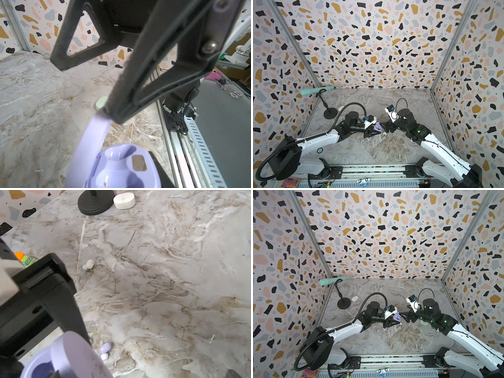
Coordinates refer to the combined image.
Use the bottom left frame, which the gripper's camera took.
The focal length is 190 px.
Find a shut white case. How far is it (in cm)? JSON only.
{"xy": [123, 200], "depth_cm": 51.7}
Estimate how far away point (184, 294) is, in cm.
37.1
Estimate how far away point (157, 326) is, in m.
0.35
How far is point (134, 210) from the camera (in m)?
0.53
